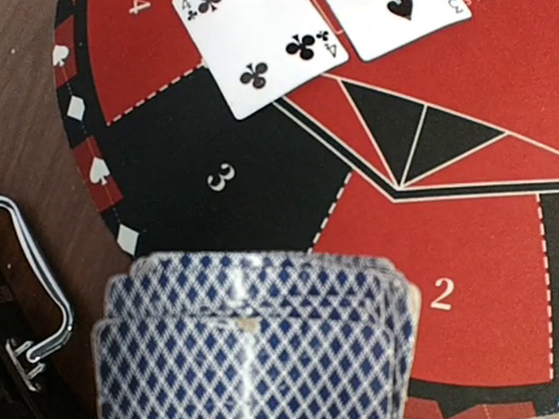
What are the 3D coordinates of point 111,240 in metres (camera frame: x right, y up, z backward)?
(-0.089, -0.016, -0.224)

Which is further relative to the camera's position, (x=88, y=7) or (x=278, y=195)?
(x=88, y=7)

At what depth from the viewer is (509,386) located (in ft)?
0.581

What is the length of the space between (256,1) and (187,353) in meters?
0.197

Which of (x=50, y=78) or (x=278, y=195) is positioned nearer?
(x=278, y=195)

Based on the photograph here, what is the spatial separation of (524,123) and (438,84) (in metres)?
0.044

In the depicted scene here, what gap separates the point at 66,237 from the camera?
0.756 feet

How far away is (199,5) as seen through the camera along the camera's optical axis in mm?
218

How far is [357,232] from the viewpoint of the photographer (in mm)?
197

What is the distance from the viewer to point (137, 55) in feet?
0.740

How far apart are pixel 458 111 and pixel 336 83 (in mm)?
58

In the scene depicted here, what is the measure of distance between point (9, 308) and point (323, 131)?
0.671 feet

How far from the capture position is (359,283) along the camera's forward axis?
0.069m

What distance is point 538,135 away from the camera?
0.598 ft

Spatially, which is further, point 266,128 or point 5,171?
point 5,171

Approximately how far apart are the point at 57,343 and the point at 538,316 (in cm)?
24.2

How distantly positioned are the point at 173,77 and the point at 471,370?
205 millimetres

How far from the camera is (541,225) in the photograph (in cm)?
18.0

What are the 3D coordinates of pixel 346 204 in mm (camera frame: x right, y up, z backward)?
(30, 2, -198)

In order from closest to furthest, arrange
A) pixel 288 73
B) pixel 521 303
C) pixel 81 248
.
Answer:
pixel 521 303
pixel 288 73
pixel 81 248

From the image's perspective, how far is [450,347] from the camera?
0.605ft

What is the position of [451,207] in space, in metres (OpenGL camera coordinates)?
(0.077, 0.002, -0.189)

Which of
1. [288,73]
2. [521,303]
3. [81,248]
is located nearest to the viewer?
[521,303]
